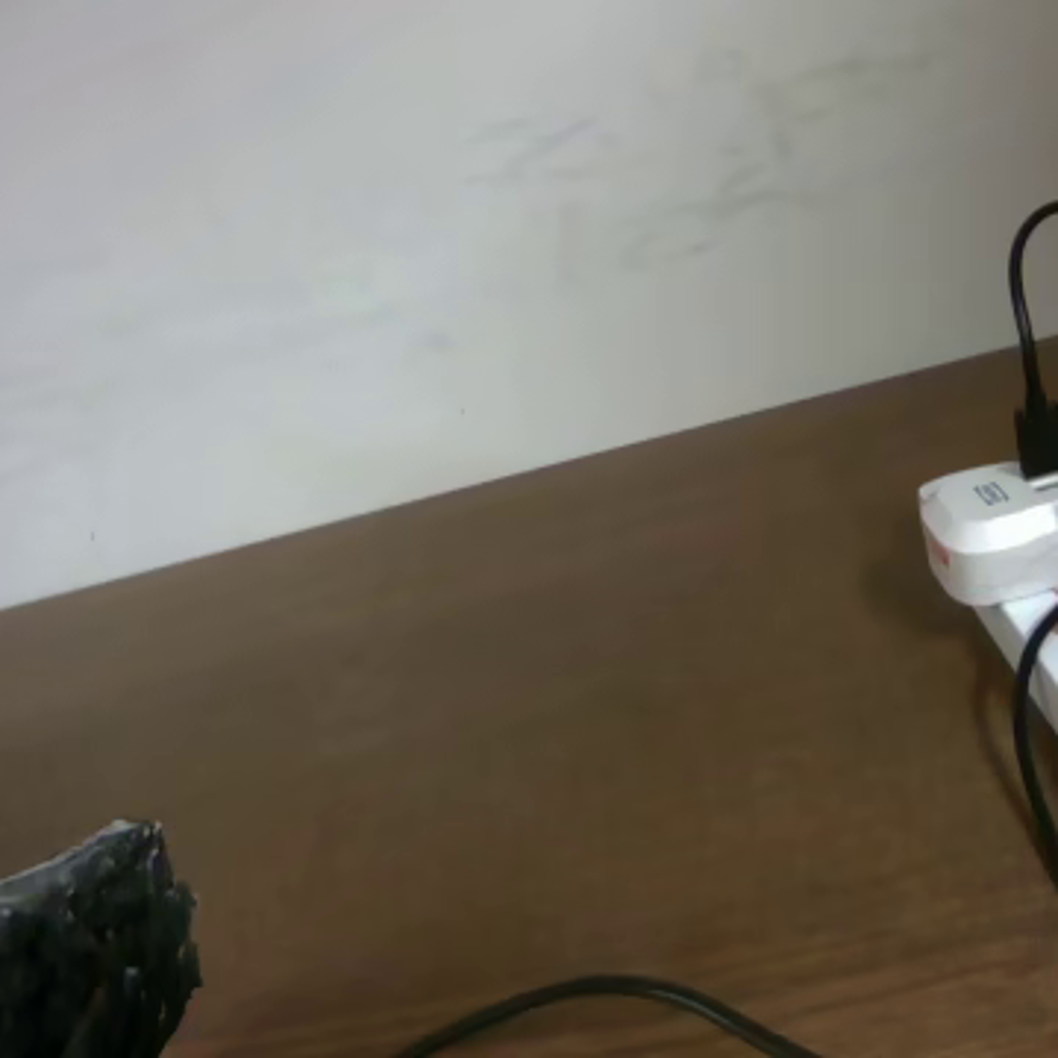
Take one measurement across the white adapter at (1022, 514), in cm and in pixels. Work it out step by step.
True size ≈ 5.1 cm
Endpoints: (1013, 464), (1038, 591)
Apparent size = √((1038 - 1013)² + (591 - 464)²) = 129 px
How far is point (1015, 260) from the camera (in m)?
0.546
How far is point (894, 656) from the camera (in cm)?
38.3
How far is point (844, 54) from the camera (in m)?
0.535
